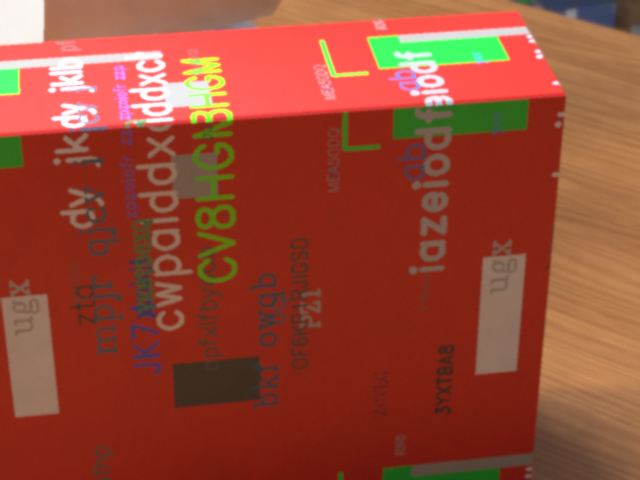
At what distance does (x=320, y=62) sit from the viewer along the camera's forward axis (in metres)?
0.523

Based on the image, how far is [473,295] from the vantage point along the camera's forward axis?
1.779 feet

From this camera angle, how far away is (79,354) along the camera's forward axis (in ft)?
1.744

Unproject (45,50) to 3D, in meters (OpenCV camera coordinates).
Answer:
(-0.084, -0.058, 0.529)

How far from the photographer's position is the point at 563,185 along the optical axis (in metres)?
0.759

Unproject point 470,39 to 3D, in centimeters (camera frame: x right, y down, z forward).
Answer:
(4.7, -6.2, 53.7)

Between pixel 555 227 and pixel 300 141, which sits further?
pixel 555 227

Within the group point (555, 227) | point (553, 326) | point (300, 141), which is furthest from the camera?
point (555, 227)

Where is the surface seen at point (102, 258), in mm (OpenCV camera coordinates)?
(-65, 6, 514)

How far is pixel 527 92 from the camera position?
508 millimetres

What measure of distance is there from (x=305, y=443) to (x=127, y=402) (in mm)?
62

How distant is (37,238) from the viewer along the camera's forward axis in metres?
0.506

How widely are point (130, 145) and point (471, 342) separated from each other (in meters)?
0.133

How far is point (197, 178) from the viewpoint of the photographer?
504 millimetres

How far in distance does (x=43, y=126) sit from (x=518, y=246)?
151 millimetres

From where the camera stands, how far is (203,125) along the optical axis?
49.4cm

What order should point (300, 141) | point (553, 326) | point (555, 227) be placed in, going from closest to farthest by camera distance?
point (300, 141) → point (553, 326) → point (555, 227)

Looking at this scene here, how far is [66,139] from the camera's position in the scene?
490mm

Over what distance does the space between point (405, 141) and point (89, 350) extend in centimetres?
11.7

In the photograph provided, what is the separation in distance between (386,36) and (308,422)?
0.127m

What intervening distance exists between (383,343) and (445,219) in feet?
0.159

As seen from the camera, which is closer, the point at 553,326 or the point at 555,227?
the point at 553,326

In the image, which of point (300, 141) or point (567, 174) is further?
point (567, 174)
